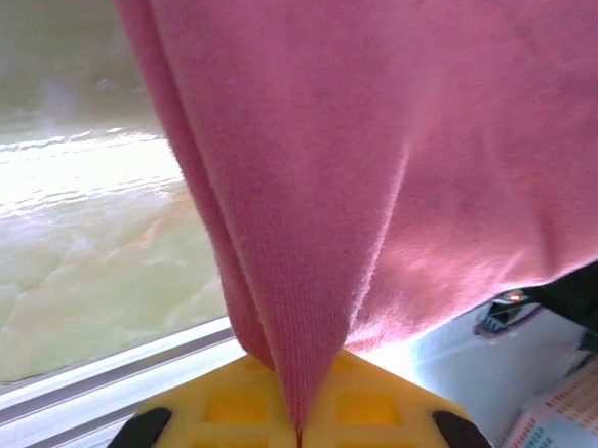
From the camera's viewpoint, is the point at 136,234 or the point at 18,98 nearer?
the point at 18,98

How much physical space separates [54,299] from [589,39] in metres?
0.261

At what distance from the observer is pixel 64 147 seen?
13.2cm

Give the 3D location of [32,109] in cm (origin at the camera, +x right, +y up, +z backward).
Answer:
(-8.3, 3.6, -12.2)

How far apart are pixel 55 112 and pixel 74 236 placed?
47 mm

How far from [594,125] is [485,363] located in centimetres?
32.3

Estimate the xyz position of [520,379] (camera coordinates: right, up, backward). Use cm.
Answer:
(29.0, -20.4, -53.0)

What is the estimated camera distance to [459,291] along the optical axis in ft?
0.547

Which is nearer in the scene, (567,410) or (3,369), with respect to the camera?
(3,369)

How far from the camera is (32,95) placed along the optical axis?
12.1 cm

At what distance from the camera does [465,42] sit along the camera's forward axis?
0.169 m

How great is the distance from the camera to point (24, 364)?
0.165 metres

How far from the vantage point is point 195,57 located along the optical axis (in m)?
0.105

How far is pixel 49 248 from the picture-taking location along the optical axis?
14.6 cm

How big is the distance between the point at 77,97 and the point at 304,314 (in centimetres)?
10.5

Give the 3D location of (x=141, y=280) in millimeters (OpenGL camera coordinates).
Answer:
(-68, -24, -172)

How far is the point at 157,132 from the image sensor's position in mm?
145

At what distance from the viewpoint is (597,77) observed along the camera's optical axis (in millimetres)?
189

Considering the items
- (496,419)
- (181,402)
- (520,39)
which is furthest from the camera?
(496,419)

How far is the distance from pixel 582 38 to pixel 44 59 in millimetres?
222

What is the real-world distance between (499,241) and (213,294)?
132 mm

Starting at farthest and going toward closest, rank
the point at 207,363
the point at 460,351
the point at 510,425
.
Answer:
the point at 510,425, the point at 460,351, the point at 207,363

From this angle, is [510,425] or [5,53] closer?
[5,53]
